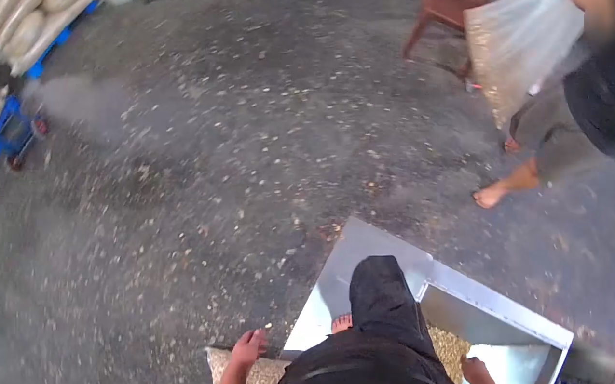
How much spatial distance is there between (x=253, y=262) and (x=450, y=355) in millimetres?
1338

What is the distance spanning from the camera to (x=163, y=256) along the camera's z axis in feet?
4.357

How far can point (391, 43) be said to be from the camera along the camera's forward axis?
5.273 feet

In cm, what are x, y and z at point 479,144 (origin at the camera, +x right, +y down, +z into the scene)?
(96.5, -29.8, 148.2)

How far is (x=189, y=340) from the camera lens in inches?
47.80

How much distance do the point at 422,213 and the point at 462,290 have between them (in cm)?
44.5

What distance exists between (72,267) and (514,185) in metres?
2.390

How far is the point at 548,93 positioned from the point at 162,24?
7.385 ft

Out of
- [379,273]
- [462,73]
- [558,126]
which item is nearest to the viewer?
[379,273]

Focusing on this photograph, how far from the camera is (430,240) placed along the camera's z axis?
136.9 cm

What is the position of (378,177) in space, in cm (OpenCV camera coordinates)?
(34.6, -7.4, 143.9)

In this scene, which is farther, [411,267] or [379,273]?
[411,267]

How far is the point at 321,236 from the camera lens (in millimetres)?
1368

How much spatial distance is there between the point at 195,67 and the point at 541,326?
254.7 cm

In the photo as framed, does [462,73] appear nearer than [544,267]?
No

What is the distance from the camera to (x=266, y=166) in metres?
1.460

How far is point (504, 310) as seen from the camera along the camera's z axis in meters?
1.229

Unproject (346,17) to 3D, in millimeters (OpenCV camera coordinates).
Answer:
(212, -1119, 1649)

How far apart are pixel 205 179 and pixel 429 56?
1.453 meters

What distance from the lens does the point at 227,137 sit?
150.7 cm

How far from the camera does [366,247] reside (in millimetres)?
1350

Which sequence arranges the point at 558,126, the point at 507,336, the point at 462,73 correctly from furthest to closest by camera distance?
1. the point at 462,73
2. the point at 507,336
3. the point at 558,126

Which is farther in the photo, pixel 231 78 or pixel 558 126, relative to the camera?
pixel 231 78
